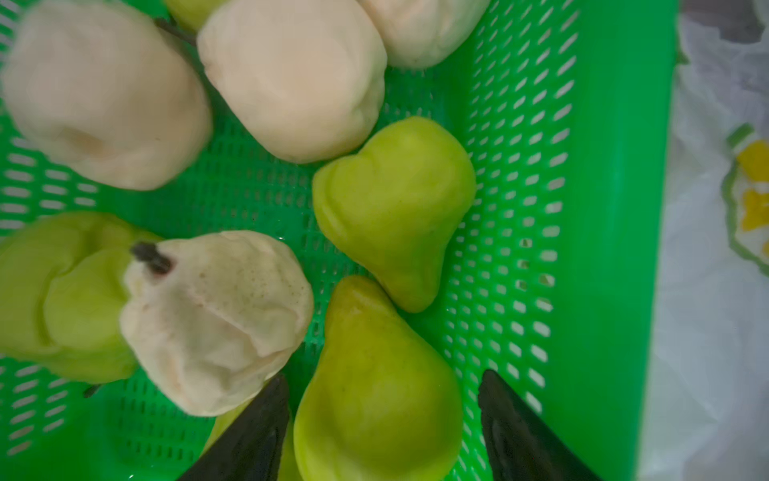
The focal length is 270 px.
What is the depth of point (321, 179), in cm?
11.5
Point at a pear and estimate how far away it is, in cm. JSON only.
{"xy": [377, 428], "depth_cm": 9.0}
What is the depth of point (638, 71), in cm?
7.1
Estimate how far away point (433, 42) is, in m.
0.125
